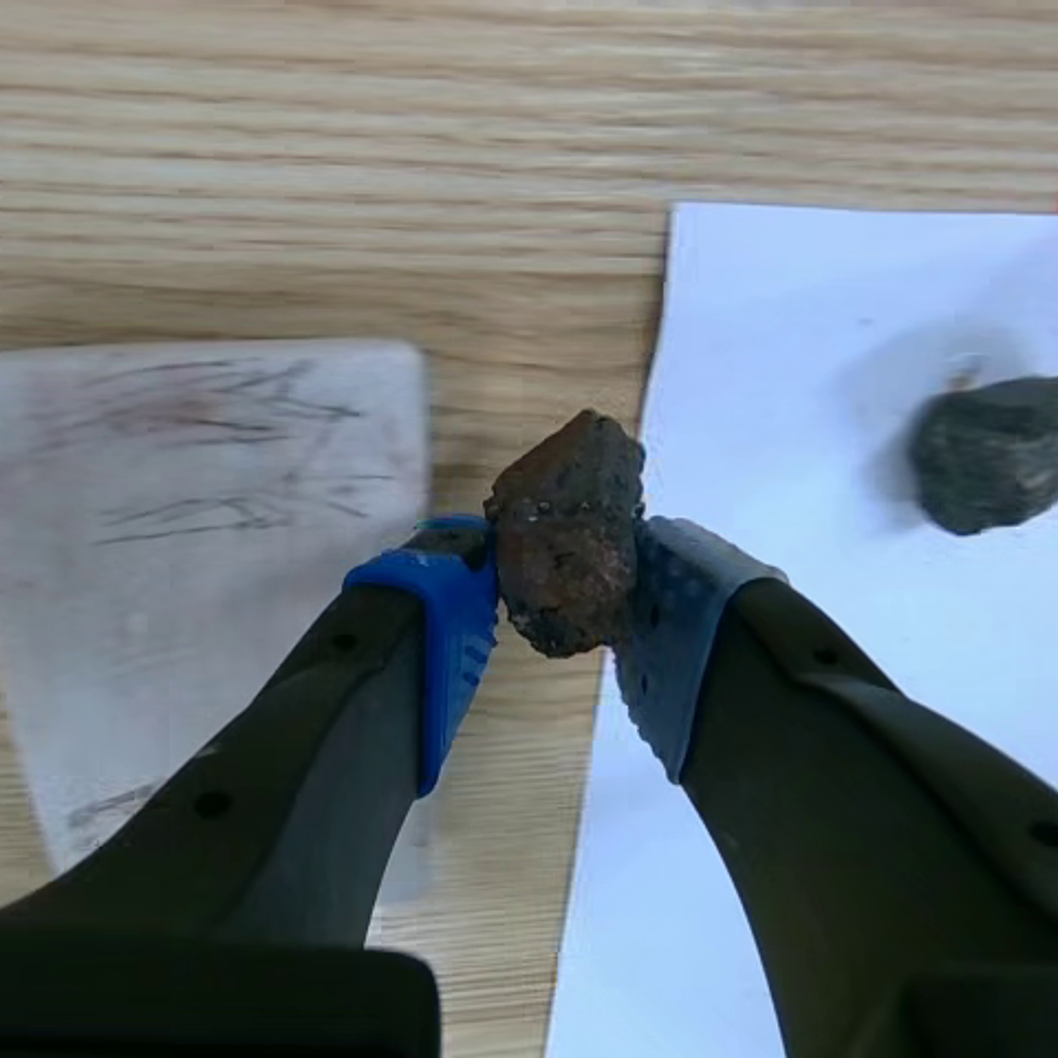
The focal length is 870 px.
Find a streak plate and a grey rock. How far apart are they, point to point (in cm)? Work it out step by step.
Streak plate: pixel (190, 574), depth ≈ 11.8 cm
Grey rock: pixel (1008, 448), depth ≈ 12.4 cm
Gap in the image plane ≈ 11.7 cm
Depth gap = 12.4 - 11.8 = 0.6 cm
Distance = sqrt(gap in the image plane^2 + depth gap^2) = sqrt(11.7^2 + 0.6^2) = 11.7 cm
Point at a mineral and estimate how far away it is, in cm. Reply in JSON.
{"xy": [567, 530], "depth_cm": 13.0}
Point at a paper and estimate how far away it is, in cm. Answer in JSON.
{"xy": [1015, 673], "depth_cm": 16.4}
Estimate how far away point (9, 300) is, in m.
0.110
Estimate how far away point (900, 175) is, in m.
0.118
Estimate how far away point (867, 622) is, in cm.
15.3
